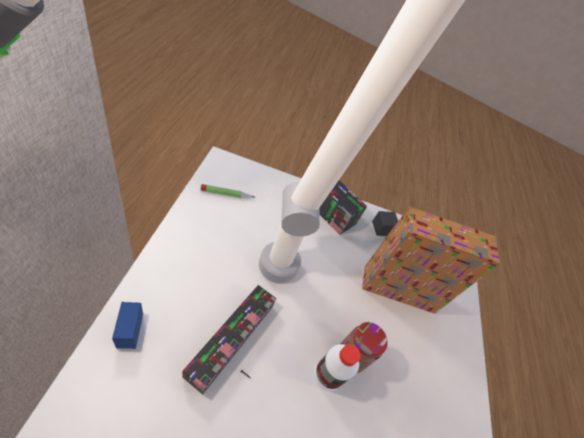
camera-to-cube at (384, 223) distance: 84.6 centimeters.
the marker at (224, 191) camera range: 83.2 centimeters.
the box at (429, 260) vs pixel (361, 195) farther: Pixel (361, 195).
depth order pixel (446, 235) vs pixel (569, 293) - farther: Pixel (569, 293).
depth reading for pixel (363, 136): 46.6 centimeters.
